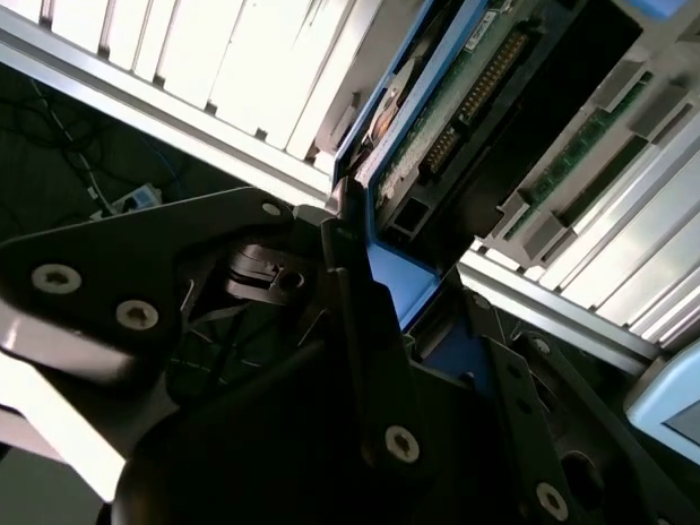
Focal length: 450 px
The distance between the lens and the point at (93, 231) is 0.078 m.
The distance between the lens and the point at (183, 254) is 0.085 m.
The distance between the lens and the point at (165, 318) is 0.070 m.
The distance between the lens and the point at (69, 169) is 1.242 m.
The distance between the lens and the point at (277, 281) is 0.108 m.
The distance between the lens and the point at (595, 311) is 0.398 m.
